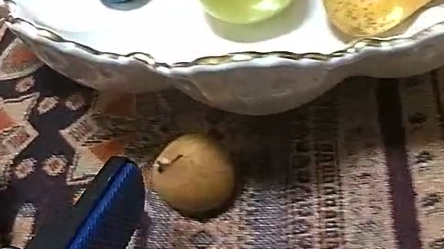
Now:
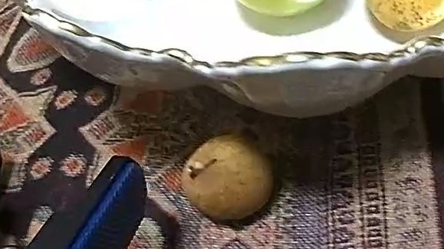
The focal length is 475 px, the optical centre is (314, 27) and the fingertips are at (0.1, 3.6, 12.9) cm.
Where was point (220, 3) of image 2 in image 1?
[191, 13]
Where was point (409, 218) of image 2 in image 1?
[364, 211]
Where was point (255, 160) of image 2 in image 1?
[217, 155]
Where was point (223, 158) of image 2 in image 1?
[188, 154]
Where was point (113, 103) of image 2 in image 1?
[92, 107]
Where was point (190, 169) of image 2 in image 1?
[158, 164]
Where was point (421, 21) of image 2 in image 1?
[374, 26]
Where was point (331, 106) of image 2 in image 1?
[281, 103]
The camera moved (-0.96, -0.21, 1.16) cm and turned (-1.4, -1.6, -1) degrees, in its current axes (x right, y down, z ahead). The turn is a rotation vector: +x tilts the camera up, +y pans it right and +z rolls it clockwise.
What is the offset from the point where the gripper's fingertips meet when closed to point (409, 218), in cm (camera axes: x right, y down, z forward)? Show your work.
In image 1: (364, 211)
Lens distortion: too large to triangulate
Depth by eye: about 13.4 cm
Right of the camera: about 2.9 cm
Down from the camera: about 5.8 cm
Offset = (right, down, depth) - fingertips = (2.9, 5.8, 13.4) - (0.1, 3.6, 12.9) = (2.8, 2.2, 0.5) cm
Is that point where the fingertips would close? no
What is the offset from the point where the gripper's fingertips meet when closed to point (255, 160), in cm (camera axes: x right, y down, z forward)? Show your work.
In image 1: (217, 155)
Lens distortion: small
Corrected for the turn = (217, 155) rotated by (1.4, 1.6, 1) degrees = (229, 140)
Shift in x = 229 - 255 = -26 px
Pixels from centre = 229 - 314 = -85 px
Depth = (focal length * move right - pixels from centre * move ahead) / shift = (475 * (-0.96) - (-85) * 1.16) / (-26) = (-456 - (-98.6)) / (-26) = -357.4 / (-26) = 13.7 cm
Right of the camera: about -1.8 cm
Down from the camera: about 4.0 cm
Offset = (right, down, depth) - fingertips = (-1.8, 4.0, 13.7) - (0.1, 3.6, 12.9) = (-1.9, 0.4, 0.8) cm
Is that point where the fingertips would close? maybe
